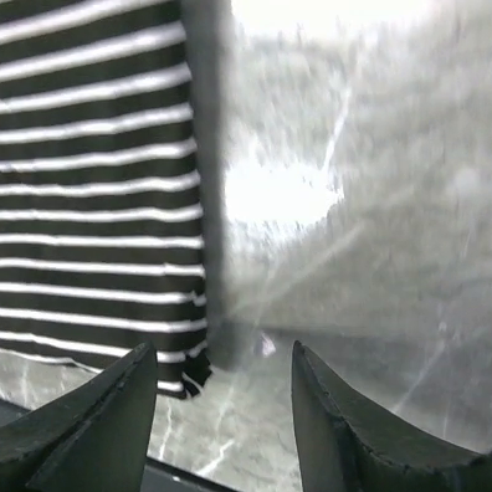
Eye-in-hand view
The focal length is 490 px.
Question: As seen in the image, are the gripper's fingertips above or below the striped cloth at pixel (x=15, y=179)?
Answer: below

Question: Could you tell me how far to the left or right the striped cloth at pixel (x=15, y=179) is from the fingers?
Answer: 7 cm left

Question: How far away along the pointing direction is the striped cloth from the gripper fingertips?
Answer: 6 cm

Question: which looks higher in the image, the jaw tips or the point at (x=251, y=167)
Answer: the point at (x=251, y=167)

